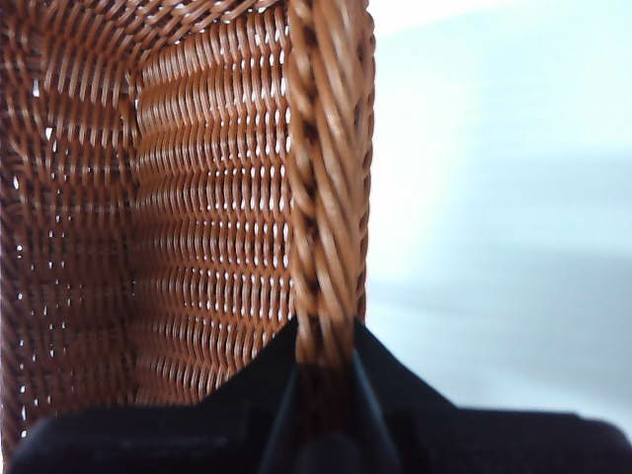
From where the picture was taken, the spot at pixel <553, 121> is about 25 cm away.
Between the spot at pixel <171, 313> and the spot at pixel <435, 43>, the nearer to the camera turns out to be the spot at pixel <171, 313>.
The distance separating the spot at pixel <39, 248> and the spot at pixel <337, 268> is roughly 19 cm.
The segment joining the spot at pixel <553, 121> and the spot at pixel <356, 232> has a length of 20 cm.
